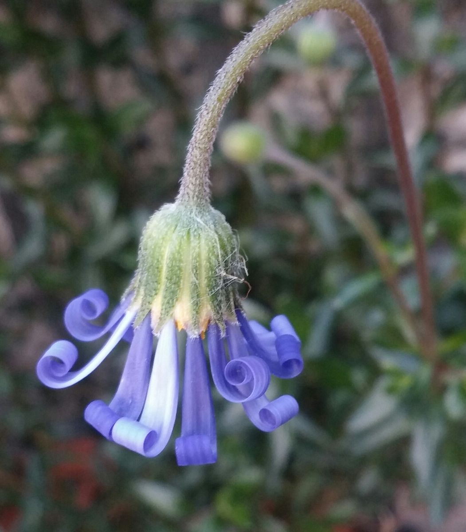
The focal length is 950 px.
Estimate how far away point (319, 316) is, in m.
0.097
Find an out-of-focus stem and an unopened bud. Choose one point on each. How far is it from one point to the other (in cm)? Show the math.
Out-of-focus stem: at (358, 223), depth ≈ 8.6 cm
Unopened bud: at (243, 142), depth ≈ 8.3 cm
Gap across the image ≈ 1.3 cm
Depth gap = 8.6 − 8.3 = 0.3 cm
Straight-line distance = √(gap across the image² + depth gap²) = √(1.3² + 0.3²) = 1.3 cm
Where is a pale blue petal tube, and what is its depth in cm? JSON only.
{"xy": [154, 403], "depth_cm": 6.2}
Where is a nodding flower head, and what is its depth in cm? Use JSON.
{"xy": [197, 308], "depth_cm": 6.4}
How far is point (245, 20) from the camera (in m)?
0.107
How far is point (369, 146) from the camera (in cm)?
12.0
